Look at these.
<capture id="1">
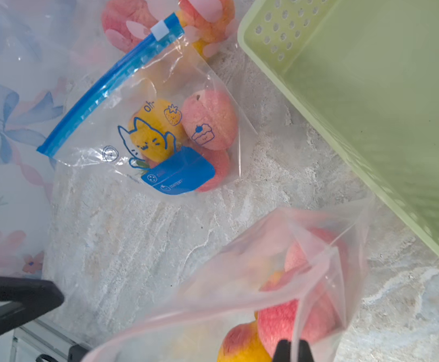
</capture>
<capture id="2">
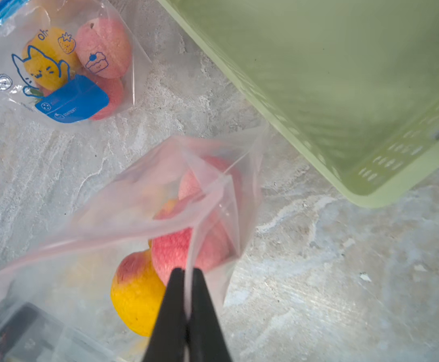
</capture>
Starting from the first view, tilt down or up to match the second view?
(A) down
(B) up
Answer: A
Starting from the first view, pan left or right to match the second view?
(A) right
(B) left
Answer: A
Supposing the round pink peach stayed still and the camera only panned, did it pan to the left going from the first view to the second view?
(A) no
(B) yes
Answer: A
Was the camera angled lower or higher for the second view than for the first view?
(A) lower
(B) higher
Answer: A
